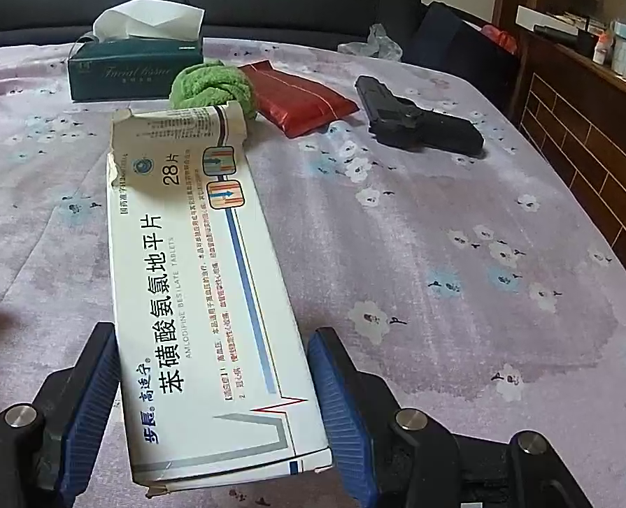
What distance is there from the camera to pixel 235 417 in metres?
0.10

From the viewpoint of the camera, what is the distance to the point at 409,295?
237mm

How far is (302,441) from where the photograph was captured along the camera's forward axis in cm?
10.3

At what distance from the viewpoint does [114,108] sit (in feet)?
1.24

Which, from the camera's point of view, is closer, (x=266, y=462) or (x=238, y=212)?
(x=266, y=462)

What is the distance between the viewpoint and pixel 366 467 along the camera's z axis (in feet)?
0.24

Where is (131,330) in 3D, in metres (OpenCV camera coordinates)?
(-0.049, 0.022, 0.109)

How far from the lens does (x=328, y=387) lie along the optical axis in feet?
0.34

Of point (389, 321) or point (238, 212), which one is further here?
point (389, 321)

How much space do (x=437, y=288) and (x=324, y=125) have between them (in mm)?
212

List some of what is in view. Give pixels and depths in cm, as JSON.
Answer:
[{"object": "long white medicine box", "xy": [202, 298], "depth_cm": 11.9}, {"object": "red pouch", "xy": [298, 96], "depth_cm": 40.4}, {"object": "black toy pistol", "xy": [420, 124], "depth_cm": 38.9}]

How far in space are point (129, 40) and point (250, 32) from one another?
1.02 metres

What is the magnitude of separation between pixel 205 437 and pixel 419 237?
0.697 feet

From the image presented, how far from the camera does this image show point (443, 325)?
0.733ft

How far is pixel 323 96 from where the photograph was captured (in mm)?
404

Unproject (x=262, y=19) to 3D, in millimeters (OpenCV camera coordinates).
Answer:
(-136, -778, 1273)

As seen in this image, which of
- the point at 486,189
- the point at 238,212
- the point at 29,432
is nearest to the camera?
the point at 29,432

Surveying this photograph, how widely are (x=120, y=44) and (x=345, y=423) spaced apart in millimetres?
444
